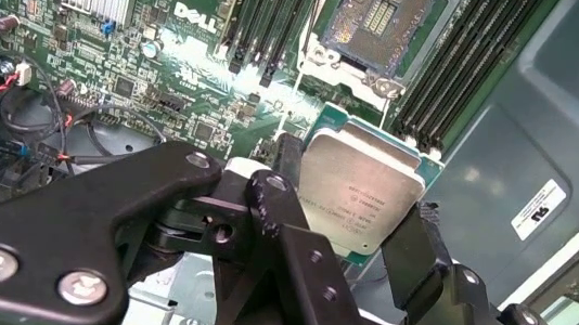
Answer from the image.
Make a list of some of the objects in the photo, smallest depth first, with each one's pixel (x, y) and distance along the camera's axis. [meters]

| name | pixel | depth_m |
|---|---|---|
| metal CPU socket | [357, 185] | 0.144 |
| black cable | [101, 159] | 0.294 |

